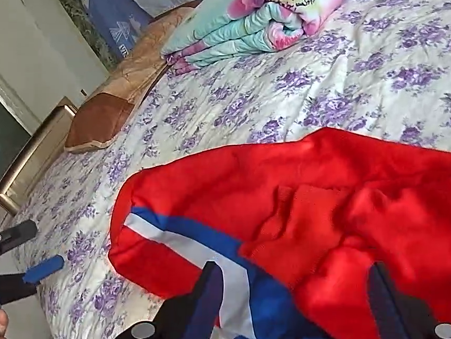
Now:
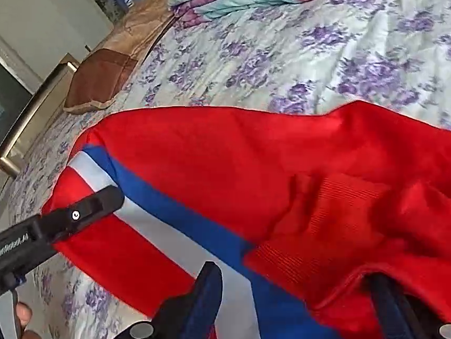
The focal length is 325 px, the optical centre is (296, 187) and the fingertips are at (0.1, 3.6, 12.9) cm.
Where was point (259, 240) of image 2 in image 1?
[249, 239]
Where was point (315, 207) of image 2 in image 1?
[291, 213]
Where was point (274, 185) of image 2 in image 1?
[260, 197]
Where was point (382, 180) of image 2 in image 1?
[342, 187]
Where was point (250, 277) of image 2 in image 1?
[244, 264]
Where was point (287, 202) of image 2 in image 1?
[271, 209]
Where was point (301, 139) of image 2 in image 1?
[281, 160]
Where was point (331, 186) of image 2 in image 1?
[302, 196]
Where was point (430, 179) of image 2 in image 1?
[378, 182]
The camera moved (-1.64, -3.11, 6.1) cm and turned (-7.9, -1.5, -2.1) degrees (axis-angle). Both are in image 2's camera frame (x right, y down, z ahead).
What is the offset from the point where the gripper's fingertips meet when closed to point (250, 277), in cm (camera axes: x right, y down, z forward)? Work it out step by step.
Match in image 1: (244, 264)
Lens distortion: small
Without the rotation = (244, 264) rotated by (7.9, 1.5, 2.1) degrees = (252, 216)
Shift in y = 216 − 277 = -61 px
Pixels from centre = 216 − 187 = 29 px
Depth = (focal length × move down − pixels from centre × move ahead) ÷ shift = (325 × (-3.11) − 29 × 6.1) ÷ (-61) = (-1010.75 − 176.9) ÷ (-61) = -1187.65 ÷ (-61) = 19.5 cm
Right of the camera ≈ -2.8 cm
Down from the camera ≈ 5.6 cm
From the fingertips = (right, down, depth) − fingertips = (-2.8, 5.6, 19.5) − (0.1, 3.6, 12.9) = (-2.9, 2.0, 6.6) cm
Would closing now pinch that exact spot? no
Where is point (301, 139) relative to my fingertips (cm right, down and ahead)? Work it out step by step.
Match in image 1: (281, 160)
Lens distortion: small
Without the rotation = (281, 160) rotated by (7.9, 1.5, 2.1) degrees = (291, 114)
Shift in y = 114 − 139 = -25 px
Pixels from centre = 114 − 187 = -73 px
Depth = (focal length × move down − pixels from centre × move ahead) ÷ shift = (325 × (-3.11) − (-73) × 6.1) ÷ (-25) = (-1010.75 − (-445.3)) ÷ (-25) = -565.45 ÷ (-25) = 22.6 cm
Right of the camera = (x − centre x) × depth ÷ focal length = (301 − 296) × 22.6 ÷ 325 = 0.3 cm
Down from the camera = (y − centre y) × depth ÷ focal length = (139 − 187) × 22.6 ÷ 325 = -3.3 cm
From the fingertips = (right, down, depth) − fingertips = (0.3, -3.3, 22.6) − (0.1, 3.6, 12.9) = (0.2, -6.9, 9.7) cm
Would closing now pinch that exact spot? no
